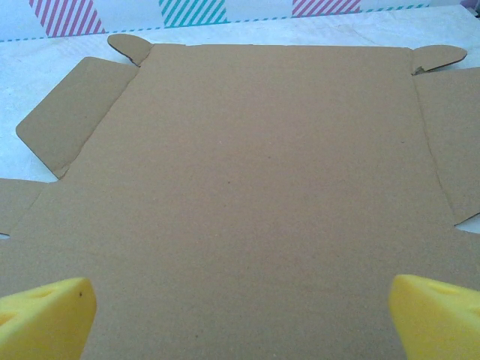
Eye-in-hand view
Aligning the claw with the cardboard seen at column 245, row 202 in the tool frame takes 0.2 inches to the right and 1.1 inches down.
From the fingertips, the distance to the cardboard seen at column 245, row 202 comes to 4.2 inches.
